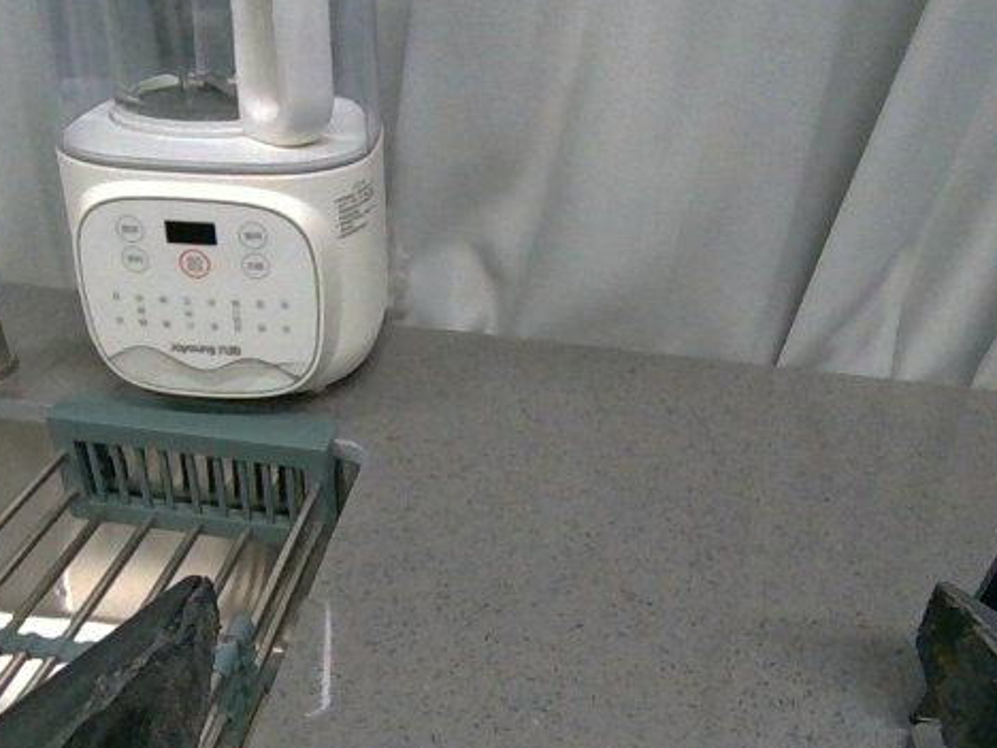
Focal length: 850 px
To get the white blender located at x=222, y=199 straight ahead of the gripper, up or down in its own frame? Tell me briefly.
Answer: Shift down.
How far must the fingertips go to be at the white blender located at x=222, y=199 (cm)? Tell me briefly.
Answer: 45.0 centimeters away.
